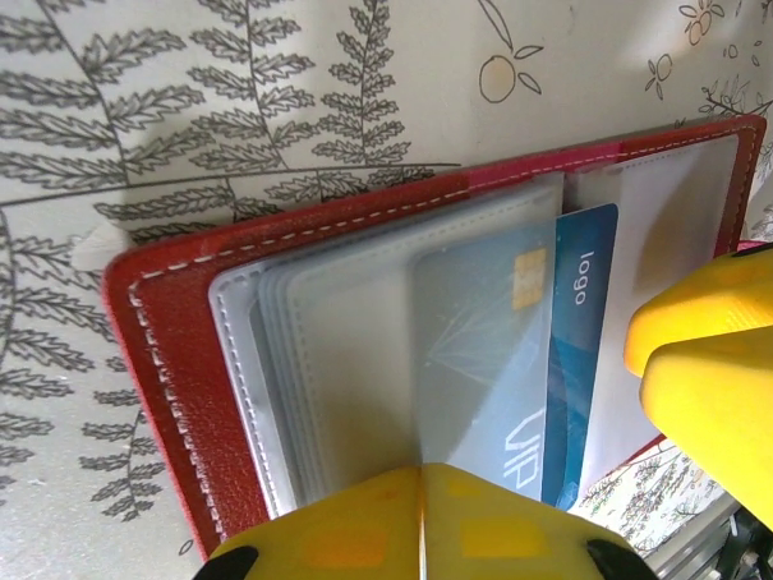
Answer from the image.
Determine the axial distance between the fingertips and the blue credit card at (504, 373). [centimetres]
1.3 centimetres

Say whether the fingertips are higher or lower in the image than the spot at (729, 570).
higher

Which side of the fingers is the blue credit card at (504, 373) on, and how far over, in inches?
right 0.6 inches

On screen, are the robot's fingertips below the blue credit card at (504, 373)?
yes

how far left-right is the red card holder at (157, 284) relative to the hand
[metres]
left 0.034 metres

